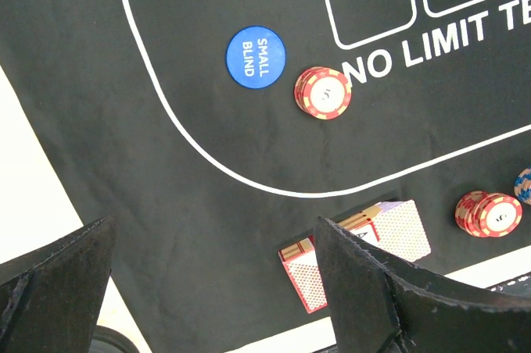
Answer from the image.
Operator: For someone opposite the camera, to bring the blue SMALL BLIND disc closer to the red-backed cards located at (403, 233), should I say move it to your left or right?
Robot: left
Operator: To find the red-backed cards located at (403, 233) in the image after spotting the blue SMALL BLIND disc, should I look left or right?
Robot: right
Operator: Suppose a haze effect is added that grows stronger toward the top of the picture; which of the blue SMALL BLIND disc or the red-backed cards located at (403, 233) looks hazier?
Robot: the blue SMALL BLIND disc
